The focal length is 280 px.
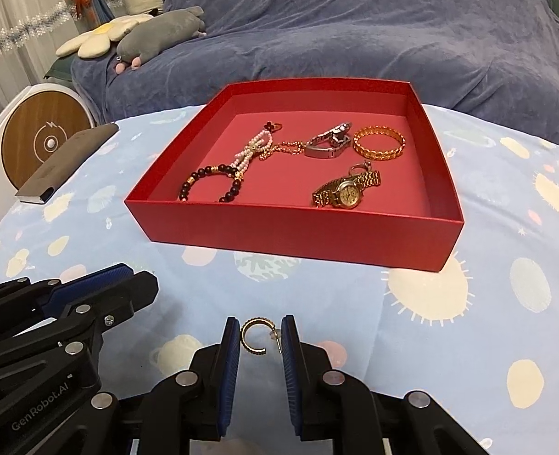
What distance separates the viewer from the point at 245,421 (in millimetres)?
128

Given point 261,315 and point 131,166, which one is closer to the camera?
point 261,315

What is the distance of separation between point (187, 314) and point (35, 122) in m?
1.11

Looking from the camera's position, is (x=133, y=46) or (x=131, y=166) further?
(x=133, y=46)

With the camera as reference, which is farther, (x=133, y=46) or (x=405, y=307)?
(x=133, y=46)

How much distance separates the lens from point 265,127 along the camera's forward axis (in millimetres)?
328

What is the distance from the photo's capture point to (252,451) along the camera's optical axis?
11.5cm

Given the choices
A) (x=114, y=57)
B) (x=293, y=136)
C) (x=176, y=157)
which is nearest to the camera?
(x=176, y=157)

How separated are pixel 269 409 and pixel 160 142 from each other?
367 millimetres

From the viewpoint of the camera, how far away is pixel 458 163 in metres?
0.25

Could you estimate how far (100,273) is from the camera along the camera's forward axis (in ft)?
0.42

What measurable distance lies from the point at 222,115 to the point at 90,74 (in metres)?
1.06

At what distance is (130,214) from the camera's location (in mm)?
268

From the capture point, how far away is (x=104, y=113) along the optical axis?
0.99 metres

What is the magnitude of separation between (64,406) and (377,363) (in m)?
0.15

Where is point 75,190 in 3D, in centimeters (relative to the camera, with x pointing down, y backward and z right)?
(-6.2, -33.7, -30.0)

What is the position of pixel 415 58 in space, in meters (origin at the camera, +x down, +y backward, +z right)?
(-0.471, -0.614, 0.379)

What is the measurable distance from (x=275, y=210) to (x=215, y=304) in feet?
0.25

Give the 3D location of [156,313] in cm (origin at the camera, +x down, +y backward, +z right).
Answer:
(6.1, -18.4, -8.9)

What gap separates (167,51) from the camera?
938 mm

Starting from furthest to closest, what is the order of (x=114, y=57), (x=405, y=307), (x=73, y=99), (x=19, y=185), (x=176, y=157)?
(x=114, y=57) > (x=73, y=99) > (x=19, y=185) > (x=176, y=157) > (x=405, y=307)

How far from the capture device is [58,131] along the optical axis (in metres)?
0.82

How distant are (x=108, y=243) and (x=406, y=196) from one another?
0.927ft
